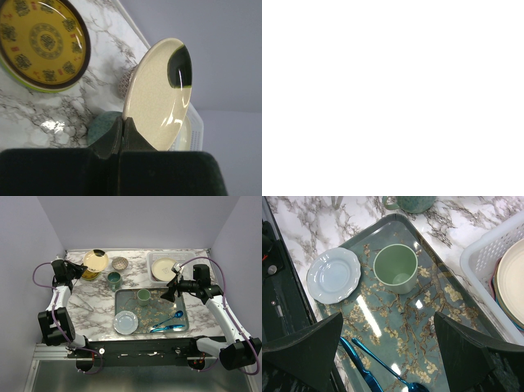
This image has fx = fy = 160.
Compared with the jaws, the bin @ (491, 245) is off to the right.
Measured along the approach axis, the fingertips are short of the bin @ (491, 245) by 0.16 m.
